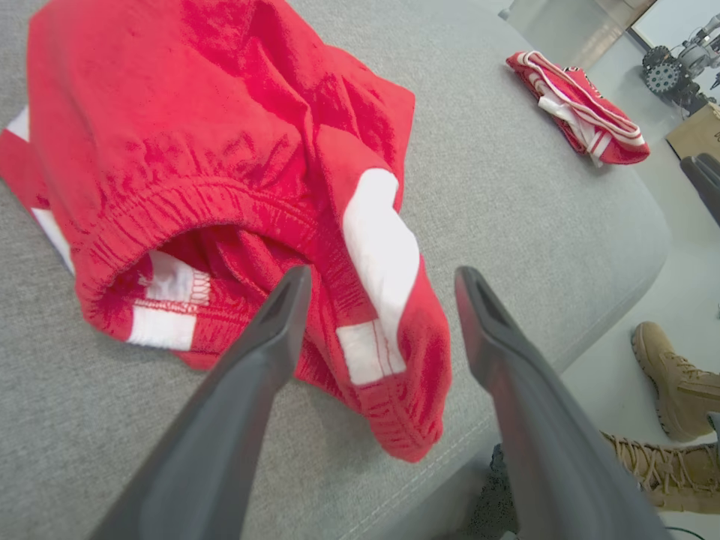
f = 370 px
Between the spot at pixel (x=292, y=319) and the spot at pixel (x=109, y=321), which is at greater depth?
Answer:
spot at pixel (x=109, y=321)
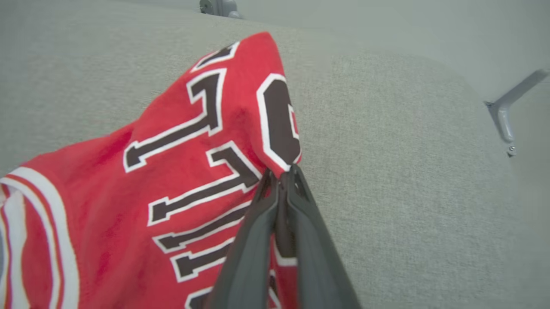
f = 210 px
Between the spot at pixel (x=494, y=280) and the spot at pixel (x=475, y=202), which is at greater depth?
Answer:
spot at pixel (x=475, y=202)
